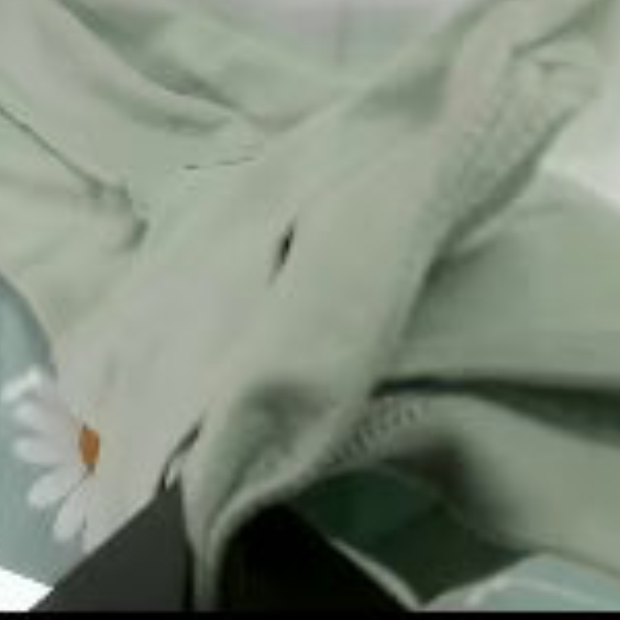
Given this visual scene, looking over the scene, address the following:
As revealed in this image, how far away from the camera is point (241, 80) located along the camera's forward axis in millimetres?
404

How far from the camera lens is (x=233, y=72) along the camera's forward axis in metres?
0.405

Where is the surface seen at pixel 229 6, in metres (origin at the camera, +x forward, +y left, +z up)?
(0.408, 0.035, 0.131)

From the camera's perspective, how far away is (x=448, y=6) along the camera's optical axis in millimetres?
377

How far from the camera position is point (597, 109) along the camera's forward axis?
0.365m

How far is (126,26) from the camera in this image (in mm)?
417

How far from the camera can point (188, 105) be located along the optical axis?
410 millimetres

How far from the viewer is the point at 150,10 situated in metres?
0.414

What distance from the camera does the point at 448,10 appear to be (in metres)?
0.377

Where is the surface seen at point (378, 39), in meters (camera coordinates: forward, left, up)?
(0.388, -0.027, 0.109)

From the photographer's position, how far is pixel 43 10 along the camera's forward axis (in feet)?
1.390

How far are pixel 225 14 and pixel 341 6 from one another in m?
0.052

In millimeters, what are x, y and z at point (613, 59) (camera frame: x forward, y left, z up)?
(361, -109, 91)

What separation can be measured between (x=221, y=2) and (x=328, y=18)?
1.96 inches
